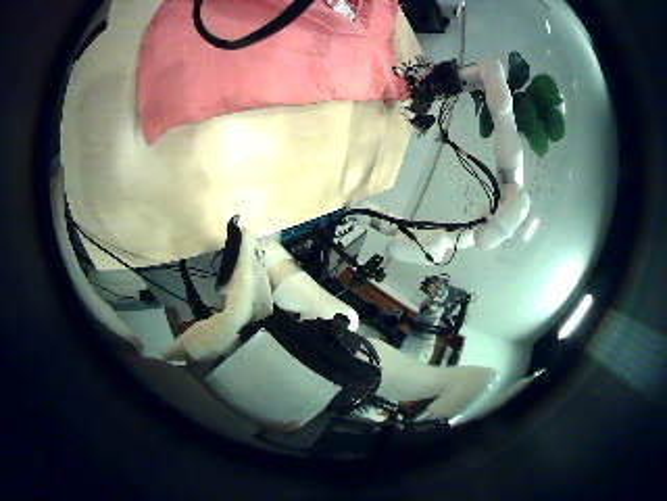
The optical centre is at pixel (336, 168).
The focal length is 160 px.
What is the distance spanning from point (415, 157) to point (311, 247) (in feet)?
3.512

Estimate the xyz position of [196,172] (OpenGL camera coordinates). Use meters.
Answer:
(-0.207, -0.005, -0.186)

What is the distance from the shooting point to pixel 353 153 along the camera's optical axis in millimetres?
479

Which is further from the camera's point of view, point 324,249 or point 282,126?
point 324,249

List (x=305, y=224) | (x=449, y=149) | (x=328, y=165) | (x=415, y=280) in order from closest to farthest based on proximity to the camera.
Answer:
(x=328, y=165), (x=305, y=224), (x=449, y=149), (x=415, y=280)

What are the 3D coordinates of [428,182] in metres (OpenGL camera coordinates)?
(0.769, -0.112, -1.199)

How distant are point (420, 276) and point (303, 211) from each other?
5.010 ft

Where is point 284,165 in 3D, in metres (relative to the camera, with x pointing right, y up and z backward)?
(-0.104, 0.006, -0.311)

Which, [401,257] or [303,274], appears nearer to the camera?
[303,274]

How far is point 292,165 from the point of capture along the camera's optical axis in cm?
32.7

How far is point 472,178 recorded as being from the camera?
96.4cm

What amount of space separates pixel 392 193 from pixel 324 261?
0.923 meters

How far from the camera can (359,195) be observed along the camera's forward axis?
62.8cm

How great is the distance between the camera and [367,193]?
686 millimetres

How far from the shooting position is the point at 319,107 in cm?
32.0

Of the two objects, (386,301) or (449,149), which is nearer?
(449,149)

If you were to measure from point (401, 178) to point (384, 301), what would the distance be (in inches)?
50.48

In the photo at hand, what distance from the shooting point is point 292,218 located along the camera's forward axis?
38.6 centimetres

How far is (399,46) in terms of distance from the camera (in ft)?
1.478

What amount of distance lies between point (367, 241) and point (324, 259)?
3.250 ft

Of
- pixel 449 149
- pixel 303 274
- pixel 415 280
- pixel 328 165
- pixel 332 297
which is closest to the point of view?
pixel 332 297

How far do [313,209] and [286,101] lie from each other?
0.994 feet

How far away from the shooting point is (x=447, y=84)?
32.4 cm
